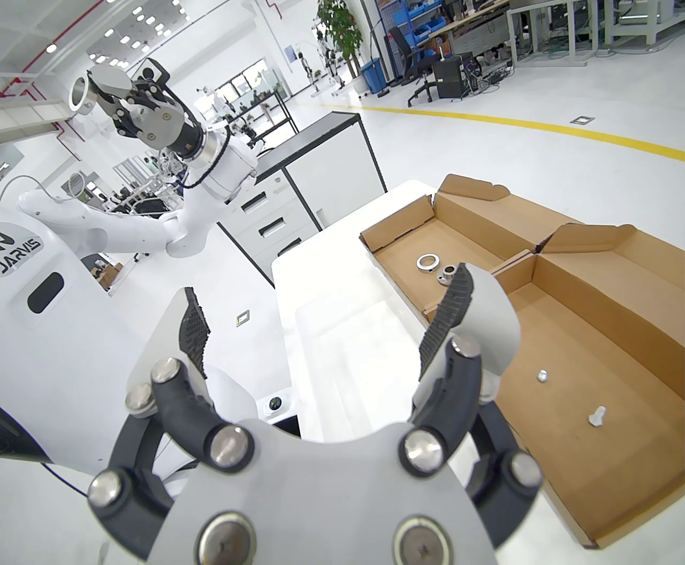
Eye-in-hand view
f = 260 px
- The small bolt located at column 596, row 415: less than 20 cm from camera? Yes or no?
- no
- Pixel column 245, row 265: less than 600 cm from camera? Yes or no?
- yes
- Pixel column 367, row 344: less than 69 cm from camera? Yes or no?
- yes
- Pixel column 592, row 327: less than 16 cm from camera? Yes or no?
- no
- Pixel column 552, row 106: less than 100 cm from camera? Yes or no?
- no
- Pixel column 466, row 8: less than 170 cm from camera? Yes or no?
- no
